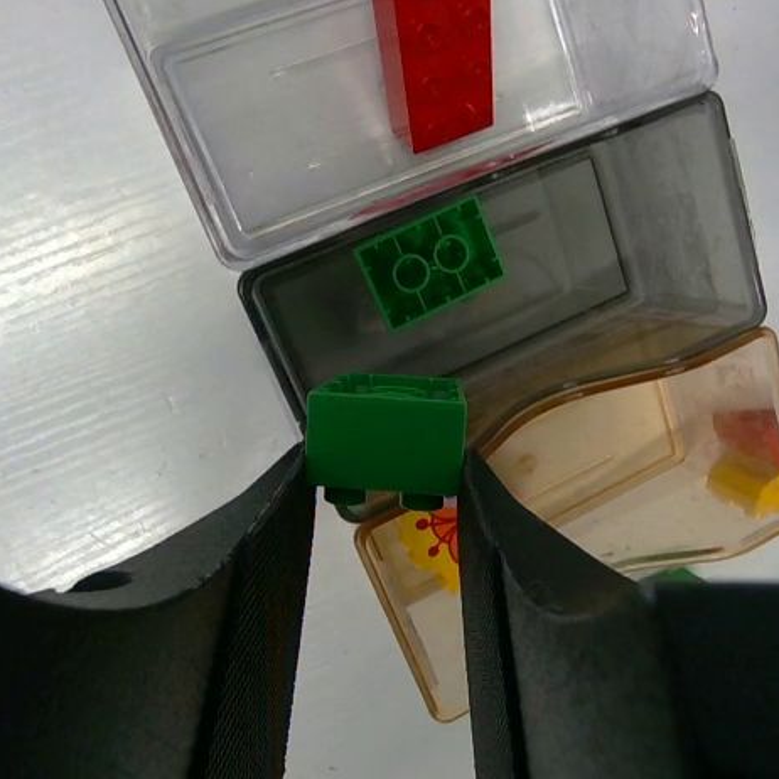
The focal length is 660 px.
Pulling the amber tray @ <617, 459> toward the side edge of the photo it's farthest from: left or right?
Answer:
left
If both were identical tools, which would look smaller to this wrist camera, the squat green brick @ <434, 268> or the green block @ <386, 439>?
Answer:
the squat green brick
